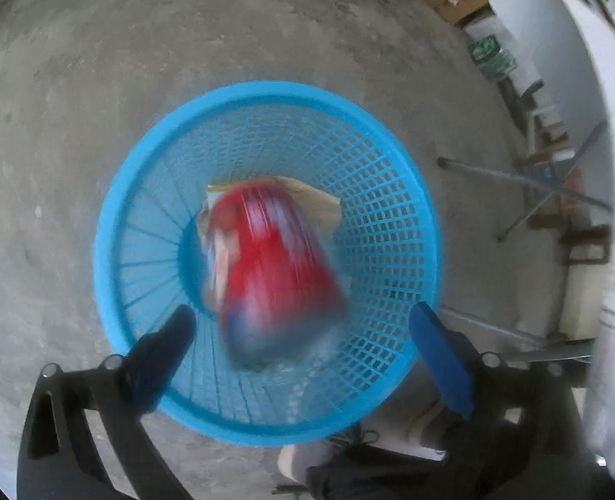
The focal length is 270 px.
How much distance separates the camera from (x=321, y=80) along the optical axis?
1.395 feet

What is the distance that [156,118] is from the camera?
0.306 meters

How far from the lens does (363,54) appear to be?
0.477 meters

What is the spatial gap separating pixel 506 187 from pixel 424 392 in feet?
2.498

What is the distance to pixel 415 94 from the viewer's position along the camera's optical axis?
0.540 metres

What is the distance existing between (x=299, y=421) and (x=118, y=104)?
0.465 metres

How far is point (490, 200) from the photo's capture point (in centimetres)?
67.6

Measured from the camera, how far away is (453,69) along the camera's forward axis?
2.151ft

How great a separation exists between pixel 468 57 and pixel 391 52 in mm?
601

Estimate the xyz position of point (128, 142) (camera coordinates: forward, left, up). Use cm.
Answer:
(29.0, 25.5, 14.9)

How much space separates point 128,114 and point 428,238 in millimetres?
420

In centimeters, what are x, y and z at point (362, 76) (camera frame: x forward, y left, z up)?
(46.9, -11.9, 36.8)

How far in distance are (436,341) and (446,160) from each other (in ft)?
1.995

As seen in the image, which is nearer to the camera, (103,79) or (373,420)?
(103,79)

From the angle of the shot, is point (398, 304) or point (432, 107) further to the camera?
point (432, 107)

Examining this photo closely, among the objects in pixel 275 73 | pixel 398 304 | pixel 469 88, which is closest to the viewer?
pixel 398 304

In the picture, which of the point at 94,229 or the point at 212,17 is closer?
the point at 94,229

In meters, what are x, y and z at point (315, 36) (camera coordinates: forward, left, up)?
(0.423, -0.019, 0.447)

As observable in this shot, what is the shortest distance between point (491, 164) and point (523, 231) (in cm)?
37.0

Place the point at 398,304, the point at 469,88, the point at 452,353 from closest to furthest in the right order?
1. the point at 452,353
2. the point at 398,304
3. the point at 469,88

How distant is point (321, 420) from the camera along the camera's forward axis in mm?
191

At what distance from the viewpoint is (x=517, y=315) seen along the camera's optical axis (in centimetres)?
79.9

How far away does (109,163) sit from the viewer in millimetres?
278
